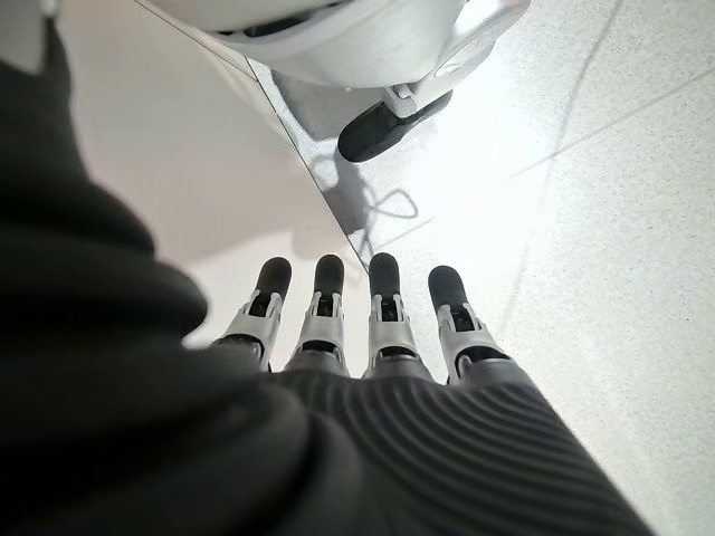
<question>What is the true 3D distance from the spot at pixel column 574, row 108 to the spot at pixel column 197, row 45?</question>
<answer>49.3 centimeters</answer>
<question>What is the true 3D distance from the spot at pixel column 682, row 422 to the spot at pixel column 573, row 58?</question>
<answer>56.8 centimeters</answer>
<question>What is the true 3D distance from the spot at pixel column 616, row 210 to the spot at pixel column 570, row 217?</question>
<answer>5.8 centimeters</answer>
